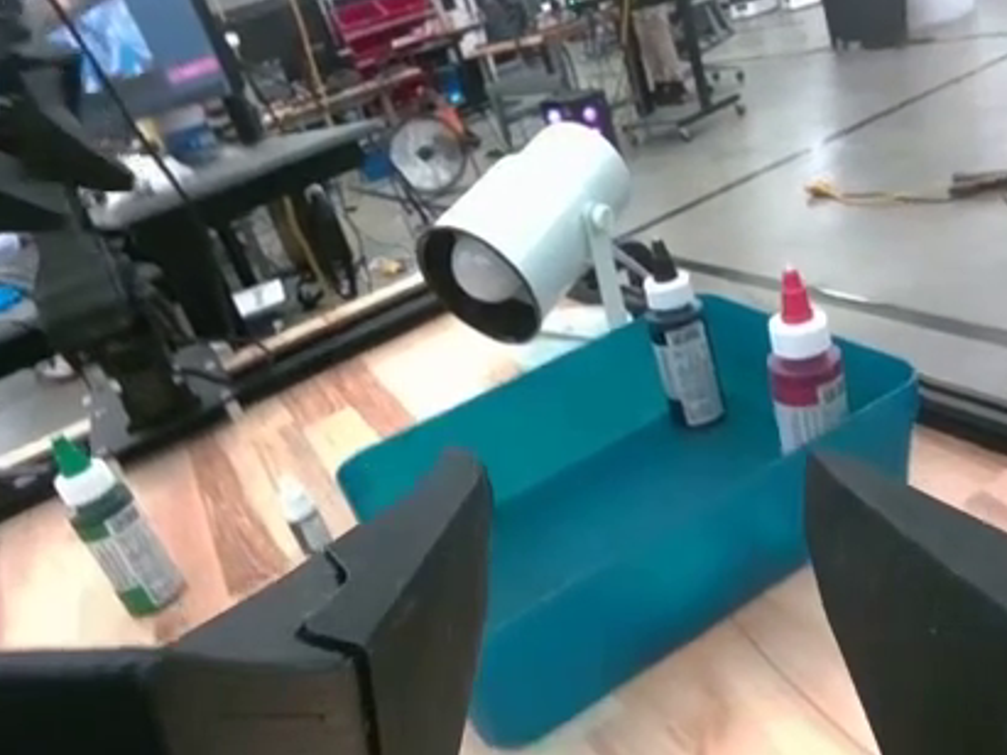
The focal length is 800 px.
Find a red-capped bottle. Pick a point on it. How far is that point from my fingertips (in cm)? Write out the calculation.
Where the fingertips would meet: at (650, 478), depth ≈ 10.9 cm
Red-capped bottle: at (807, 361), depth ≈ 37.3 cm
Ahead = object depth − fingertip depth = 37.3 − 10.9 = 26.4 cm
Right of the fingertips ≈ 9.9 cm
Down from the fingertips ≈ -1.0 cm
Straight-line distance = √(ahead² + right² + down²) = √(26.4² + 9.9² + (-1.0)²) = 28.2 cm
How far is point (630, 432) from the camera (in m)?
0.512
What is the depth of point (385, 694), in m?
0.064
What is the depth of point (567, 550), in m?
0.428
